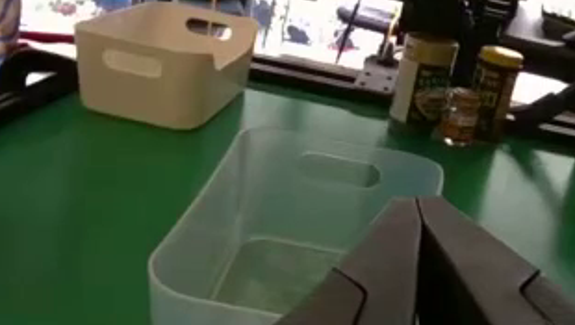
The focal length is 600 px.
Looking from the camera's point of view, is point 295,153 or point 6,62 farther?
point 6,62

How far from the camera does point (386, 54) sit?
34.58 inches

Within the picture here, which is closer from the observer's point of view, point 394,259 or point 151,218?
point 394,259

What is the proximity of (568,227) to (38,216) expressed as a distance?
1.407 feet

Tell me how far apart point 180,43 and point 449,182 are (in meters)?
0.385

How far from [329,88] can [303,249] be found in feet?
1.229

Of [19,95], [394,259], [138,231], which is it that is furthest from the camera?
[19,95]

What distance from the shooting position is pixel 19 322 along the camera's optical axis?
0.342m

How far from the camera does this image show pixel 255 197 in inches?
16.70

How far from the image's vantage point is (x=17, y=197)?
453 millimetres

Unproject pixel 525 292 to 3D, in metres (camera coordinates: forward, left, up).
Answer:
(0.066, -0.027, -0.015)

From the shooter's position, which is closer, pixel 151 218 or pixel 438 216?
pixel 438 216

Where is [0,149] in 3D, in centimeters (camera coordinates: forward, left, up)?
(51.7, 23.0, 1.2)

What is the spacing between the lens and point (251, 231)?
432mm

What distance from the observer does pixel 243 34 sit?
2.357 feet

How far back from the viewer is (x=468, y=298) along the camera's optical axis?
0.221 ft

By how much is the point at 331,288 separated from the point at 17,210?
413 mm

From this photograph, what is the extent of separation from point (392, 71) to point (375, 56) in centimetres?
6.0

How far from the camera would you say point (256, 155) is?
0.415 metres

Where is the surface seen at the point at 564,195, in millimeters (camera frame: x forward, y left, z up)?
(580, -280, -34)

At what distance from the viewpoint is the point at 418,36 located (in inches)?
25.82

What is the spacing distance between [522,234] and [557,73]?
1.916 ft

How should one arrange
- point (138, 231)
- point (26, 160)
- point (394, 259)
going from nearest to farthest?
point (394, 259) → point (138, 231) → point (26, 160)
